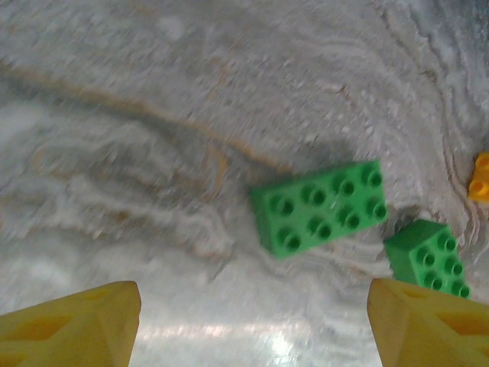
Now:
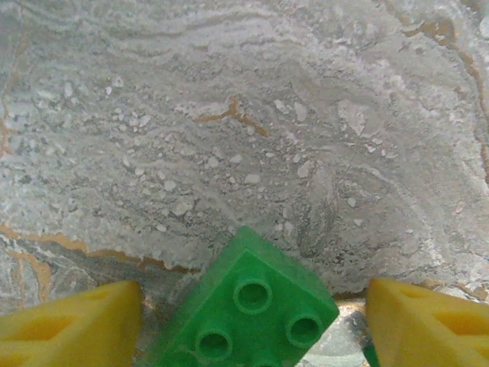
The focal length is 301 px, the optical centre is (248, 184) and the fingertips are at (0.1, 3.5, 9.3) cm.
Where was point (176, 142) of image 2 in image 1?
[313, 100]
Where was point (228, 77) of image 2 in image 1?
[343, 73]
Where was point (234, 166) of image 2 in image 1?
[338, 120]
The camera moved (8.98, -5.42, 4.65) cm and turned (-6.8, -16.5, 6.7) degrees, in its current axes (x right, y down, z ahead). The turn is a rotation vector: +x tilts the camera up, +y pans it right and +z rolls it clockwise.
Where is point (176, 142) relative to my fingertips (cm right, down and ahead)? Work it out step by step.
Match in image 1: (313, 100)
Lens distortion: small
Corrected for the turn = (313, 100) rotated by (6.8, 16.5, -6.7) degrees = (403, 34)
Shift in x = 403 − 176 = 227 px
Pixels from centre = 403 − 248 = 155 px
Depth = (focal length × move right − pixels from centre × move ahead) / shift = (301 × 8.98 − 155 × 4.65) / 227 = (2702.98 − 720.75) / 227 = 1982.23 / 227 = 8.7 cm
Right of the camera = (x − centre x) × depth / focal length = (176 − 248) × 8.7 / 301 = -2.1 cm
Down from the camera = (y − centre y) × depth / focal length = (142 − 184) × 8.7 / 301 = -1.2 cm
Offset = (right, down, depth) − fingertips = (-2.1, -1.2, 8.7) − (0.1, 3.5, 9.3) = (-2.2, -4.7, -0.6) cm
Between the fingers? no
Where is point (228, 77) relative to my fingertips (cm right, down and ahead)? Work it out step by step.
Match in image 1: (343, 73)
Lens distortion: small
Corrected for the turn = (343, 73) rotated by (6.8, 16.5, -6.7) degrees = (441, -9)
Shift in x = 441 − 228 = 213 px
Pixels from centre = 441 − 248 = 193 px
Depth = (focal length × move right − pixels from centre × move ahead) / shift = (301 × 8.98 − 193 × 4.65) / 213 = (2702.98 − 897.45) / 213 = 1805.53 / 213 = 8.5 cm
Right of the camera = (x − centre x) × depth / focal length = (228 − 248) × 8.5 / 301 = -0.6 cm
Down from the camera = (y − centre y) × depth / focal length = (77 − 184) × 8.5 / 301 = -3.0 cm
Offset = (right, down, depth) − fingertips = (-0.6, -3.0, 8.5) − (0.1, 3.5, 9.3) = (-0.7, -6.5, -0.8) cm
Between the fingers? no
